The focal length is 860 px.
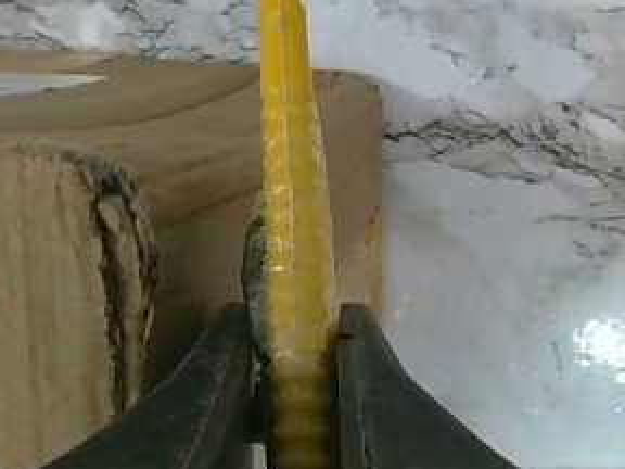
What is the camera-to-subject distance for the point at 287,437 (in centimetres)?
11.5

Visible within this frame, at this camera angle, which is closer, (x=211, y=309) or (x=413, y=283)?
(x=211, y=309)

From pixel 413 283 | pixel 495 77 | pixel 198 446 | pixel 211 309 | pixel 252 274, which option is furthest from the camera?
pixel 413 283

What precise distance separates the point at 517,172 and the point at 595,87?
0.121 ft

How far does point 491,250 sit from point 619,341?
0.172 feet

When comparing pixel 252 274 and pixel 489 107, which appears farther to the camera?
pixel 489 107

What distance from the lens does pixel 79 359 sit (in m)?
0.128

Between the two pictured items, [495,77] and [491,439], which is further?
[491,439]

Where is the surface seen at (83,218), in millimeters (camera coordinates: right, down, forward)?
(-32, -2, 122)

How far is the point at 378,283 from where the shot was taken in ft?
0.961

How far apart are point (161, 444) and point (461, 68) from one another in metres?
0.215

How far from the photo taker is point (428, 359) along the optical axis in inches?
12.09

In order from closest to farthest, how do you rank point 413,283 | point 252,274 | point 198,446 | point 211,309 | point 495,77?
point 198,446 < point 252,274 < point 211,309 < point 495,77 < point 413,283

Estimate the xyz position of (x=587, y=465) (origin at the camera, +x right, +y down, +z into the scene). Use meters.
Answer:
(0.097, 0.082, 0.300)

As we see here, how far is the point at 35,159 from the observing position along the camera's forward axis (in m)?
0.123

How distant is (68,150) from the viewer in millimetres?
123

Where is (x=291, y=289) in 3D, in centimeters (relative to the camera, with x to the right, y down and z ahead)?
(-0.3, 0.8, 12.1)

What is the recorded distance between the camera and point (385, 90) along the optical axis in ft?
0.940

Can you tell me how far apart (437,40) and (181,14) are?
92 millimetres

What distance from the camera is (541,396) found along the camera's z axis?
11.74 inches

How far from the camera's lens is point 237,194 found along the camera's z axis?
15.5cm

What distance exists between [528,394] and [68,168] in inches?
8.64

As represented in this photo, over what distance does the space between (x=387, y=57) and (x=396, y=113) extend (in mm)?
19
